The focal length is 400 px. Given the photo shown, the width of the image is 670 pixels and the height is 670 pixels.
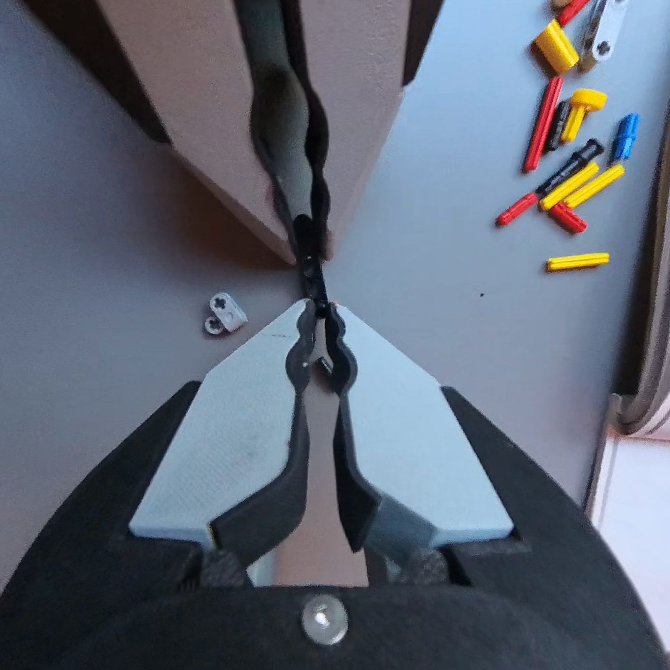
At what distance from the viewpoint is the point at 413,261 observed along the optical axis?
0.162 metres

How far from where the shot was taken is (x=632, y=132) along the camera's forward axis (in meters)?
0.153

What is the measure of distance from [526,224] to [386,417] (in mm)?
118

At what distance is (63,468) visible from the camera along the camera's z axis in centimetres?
16.6

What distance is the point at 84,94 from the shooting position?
0.464 feet

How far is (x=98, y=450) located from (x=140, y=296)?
71 mm

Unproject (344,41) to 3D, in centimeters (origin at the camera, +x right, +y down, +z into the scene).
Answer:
(0.2, -6.5, 9.1)

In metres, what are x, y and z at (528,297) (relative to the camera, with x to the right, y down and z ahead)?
(0.081, -0.015, 0.168)

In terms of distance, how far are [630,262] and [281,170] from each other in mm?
147

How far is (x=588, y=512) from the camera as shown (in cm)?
18.8

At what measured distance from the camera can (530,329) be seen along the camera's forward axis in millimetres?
171

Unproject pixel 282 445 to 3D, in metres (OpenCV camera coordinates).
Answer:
(-0.011, 0.022, 0.078)

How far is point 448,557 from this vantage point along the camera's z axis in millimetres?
61

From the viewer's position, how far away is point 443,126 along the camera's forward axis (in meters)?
0.153

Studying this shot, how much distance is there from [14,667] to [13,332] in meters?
0.147

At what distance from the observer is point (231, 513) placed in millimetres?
64

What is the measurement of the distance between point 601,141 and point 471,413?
0.445ft

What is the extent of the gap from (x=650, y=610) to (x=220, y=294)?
25.8cm
